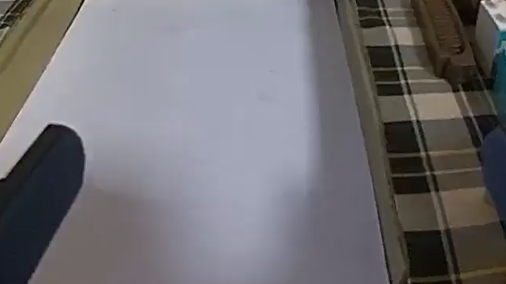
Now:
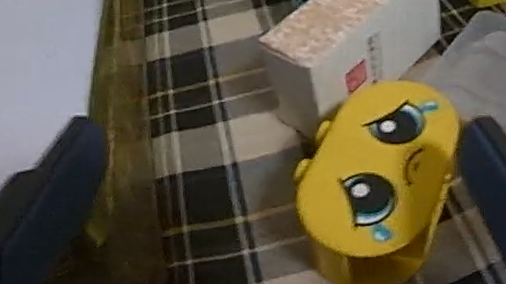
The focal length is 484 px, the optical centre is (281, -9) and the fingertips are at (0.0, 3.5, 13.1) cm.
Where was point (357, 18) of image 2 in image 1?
out of view
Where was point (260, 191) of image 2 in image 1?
[470, 255]
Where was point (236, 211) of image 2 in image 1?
[450, 269]
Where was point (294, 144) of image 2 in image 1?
[495, 220]
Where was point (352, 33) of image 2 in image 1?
out of view
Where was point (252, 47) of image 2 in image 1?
[456, 129]
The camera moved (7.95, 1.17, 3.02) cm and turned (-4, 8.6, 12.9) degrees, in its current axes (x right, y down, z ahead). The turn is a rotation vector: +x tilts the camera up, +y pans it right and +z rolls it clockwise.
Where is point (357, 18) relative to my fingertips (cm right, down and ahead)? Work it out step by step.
Same point in image 1: out of view, so can't triangulate
Depth by eye ≈ 15.6 cm
Right of the camera = (x - centre x) × depth / focal length = (357 - 281) × 15.6 / 484 = 2.4 cm
Down from the camera = (y - centre y) × depth / focal length = (18 - (-9)) × 15.6 / 484 = 0.9 cm
From the fingertips = (right, down, depth) - fingertips = (2.4, 0.9, 15.6) - (0.0, 3.5, 13.1) = (2.4, -2.6, 2.5) cm
Would closing now pinch that exact spot? no
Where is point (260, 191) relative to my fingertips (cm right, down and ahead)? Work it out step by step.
Same point in image 1: (470, 255)
Lens distortion: too large to triangulate
Depth by eye ≈ 15.6 cm
Right of the camera ≈ -0.7 cm
Down from the camera ≈ 6.9 cm
From the fingertips = (right, down, depth) - fingertips = (-0.7, 6.9, 15.6) - (0.0, 3.5, 13.1) = (-0.7, 3.4, 2.5) cm
Would closing now pinch that exact spot? no
